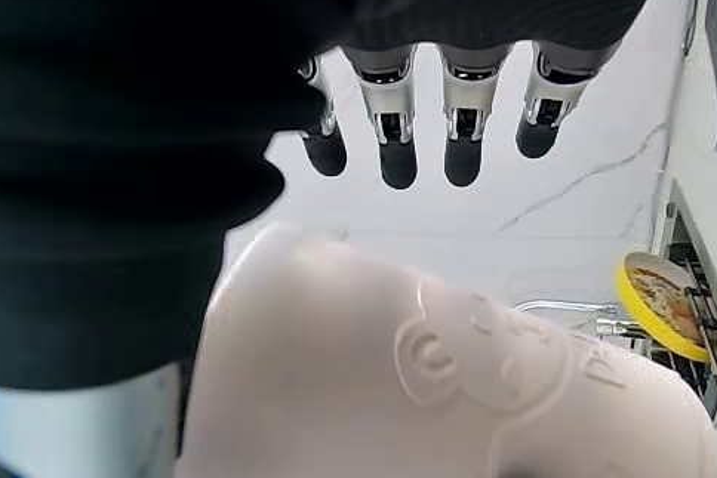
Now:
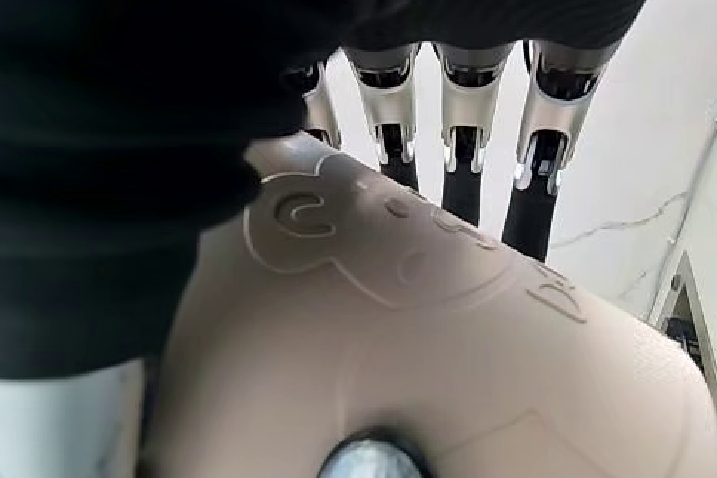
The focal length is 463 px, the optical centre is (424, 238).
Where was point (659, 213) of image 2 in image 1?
[644, 148]
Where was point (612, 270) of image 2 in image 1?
[609, 210]
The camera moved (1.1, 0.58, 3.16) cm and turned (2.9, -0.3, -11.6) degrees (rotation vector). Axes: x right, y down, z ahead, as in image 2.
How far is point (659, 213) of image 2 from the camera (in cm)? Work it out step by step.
In image 1: (644, 148)
Lens distortion: small
With the camera's turn undone = (644, 148) rotated by (-2.9, 0.3, 11.6) degrees = (657, 218)
Disparity in y = 218 - 213 = 5 px, too small to triangulate
Estimated depth: about 81.2 cm
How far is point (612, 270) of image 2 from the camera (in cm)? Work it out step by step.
In image 1: (609, 210)
Lens distortion: small
With the camera's turn undone = (609, 210) rotated by (-2.9, 0.3, 11.6) degrees = (611, 271)
Disparity in x = 611 - 612 = -1 px, too small to triangulate
Estimated depth: about 88.5 cm
